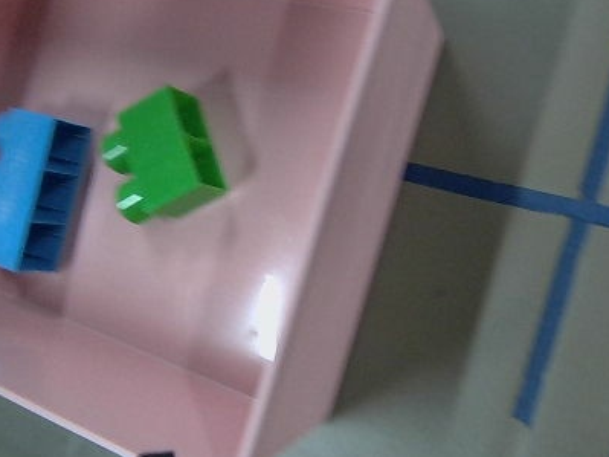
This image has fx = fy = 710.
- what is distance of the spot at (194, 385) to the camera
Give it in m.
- The distance from the camera to the spot at (194, 385) is 0.389 meters.
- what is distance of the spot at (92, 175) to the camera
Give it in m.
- The distance from the camera to the spot at (92, 175) is 0.454 meters.
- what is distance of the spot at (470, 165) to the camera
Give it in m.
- The distance from the camera to the spot at (470, 165) is 0.353 meters.
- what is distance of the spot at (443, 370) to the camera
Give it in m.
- The distance from the camera to the spot at (443, 370) is 0.351 meters.
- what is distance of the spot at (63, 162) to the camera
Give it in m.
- The distance from the camera to the spot at (63, 162) is 0.444 meters.
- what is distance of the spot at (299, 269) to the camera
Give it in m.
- The distance from the camera to the spot at (299, 269) is 0.275 meters.
